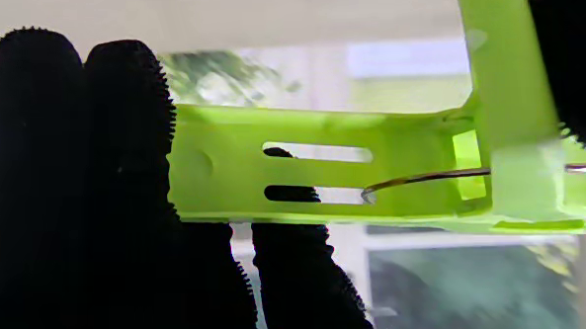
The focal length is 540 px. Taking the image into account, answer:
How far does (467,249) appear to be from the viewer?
1.923ft

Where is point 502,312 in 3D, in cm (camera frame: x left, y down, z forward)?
(-21.1, 14.8, 57.5)

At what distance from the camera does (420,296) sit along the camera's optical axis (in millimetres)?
580

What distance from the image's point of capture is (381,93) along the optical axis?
2.014 ft

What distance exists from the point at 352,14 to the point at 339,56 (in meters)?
0.127

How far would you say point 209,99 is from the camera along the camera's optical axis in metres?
0.595

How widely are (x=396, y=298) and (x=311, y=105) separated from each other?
8.81 inches

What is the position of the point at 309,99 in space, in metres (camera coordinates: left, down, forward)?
(-0.018, -0.075, 0.607)

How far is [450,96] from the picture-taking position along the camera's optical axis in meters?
0.619

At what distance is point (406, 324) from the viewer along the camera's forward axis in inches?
22.68

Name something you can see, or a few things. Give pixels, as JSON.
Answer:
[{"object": "green peg", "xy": [382, 165]}]

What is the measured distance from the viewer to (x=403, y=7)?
0.476 metres

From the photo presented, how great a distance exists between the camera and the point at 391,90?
61.5 cm
